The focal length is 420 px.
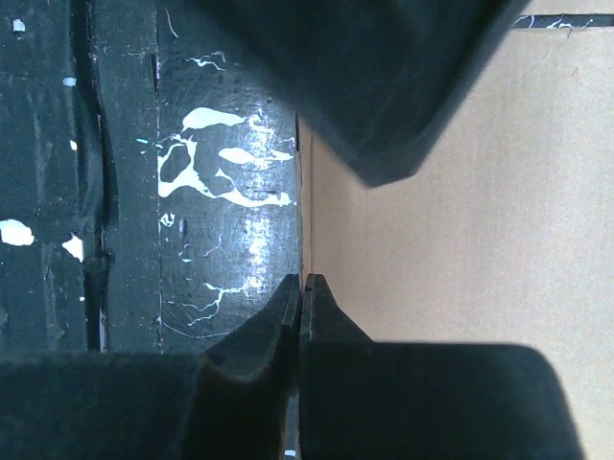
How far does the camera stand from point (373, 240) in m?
0.18

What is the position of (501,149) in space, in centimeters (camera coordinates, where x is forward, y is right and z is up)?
(16.5, 7.9, 3.3)

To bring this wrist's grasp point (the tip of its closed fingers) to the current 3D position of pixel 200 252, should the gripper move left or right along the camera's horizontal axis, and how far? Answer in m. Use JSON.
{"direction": "left", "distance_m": 0.046}

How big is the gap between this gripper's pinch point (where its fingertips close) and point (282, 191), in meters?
0.05

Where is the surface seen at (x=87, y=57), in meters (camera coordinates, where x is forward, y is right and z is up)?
(0.184, -0.095, 0.075)

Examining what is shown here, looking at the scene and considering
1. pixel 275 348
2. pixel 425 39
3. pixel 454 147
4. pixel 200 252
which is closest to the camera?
pixel 425 39

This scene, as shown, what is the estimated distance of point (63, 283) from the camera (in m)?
0.20

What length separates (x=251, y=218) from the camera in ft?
0.60

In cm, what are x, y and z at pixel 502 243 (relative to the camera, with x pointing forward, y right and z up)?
(17.2, 8.3, -0.6)

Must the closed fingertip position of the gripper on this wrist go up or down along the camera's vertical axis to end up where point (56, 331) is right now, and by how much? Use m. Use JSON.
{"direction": "down", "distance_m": 0.030}

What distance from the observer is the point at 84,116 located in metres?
0.19

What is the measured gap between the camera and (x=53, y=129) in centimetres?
18.9

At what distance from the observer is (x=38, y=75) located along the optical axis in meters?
0.18

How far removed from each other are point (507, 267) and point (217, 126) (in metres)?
0.14

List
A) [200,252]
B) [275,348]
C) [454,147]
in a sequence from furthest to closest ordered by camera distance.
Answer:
[200,252] → [454,147] → [275,348]

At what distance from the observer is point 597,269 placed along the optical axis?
169mm

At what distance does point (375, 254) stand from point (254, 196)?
0.06 meters

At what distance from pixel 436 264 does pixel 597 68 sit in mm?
99

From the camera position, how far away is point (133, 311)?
204 mm

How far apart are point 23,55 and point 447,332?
22.0 cm

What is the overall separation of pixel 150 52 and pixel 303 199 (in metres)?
0.09

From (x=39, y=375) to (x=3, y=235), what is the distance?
206 millimetres

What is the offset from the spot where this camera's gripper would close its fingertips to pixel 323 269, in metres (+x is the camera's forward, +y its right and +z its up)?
(0.034, 0.009, 0.002)

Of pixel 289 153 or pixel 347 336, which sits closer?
pixel 347 336

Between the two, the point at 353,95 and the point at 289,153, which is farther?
the point at 289,153

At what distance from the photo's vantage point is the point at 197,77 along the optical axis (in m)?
0.17
